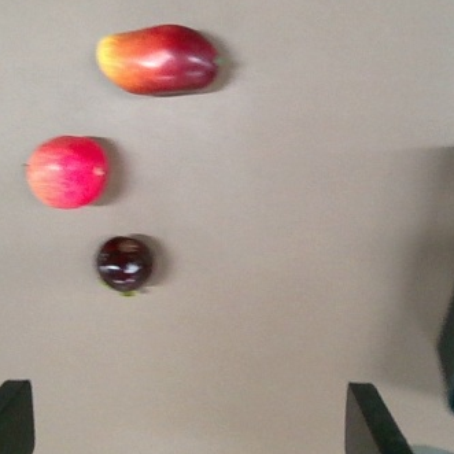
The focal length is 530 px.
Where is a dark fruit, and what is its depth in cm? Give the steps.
Location: (125, 258)
Opposite edges: (99, 250), (150, 276)
Apparent size = √((150 - 99)² + (276 - 250)²) = 57 px
True size ≈ 5.9 cm
Distance from the camera = focal length × true size / apparent size = 530 × 5.9 / 57 = 54.9 cm
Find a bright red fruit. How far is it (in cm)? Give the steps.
Location: (67, 169)
Opposite edges: (26, 172), (107, 172)
Apparent size = 107 - 26 = 81 px
True size ≈ 8.0 cm
Distance from the camera = focal length × true size / apparent size = 530 × 8.0 / 81 = 52.3 cm
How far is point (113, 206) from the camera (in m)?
0.588
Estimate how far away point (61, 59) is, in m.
0.574
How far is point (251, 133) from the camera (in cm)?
54.5
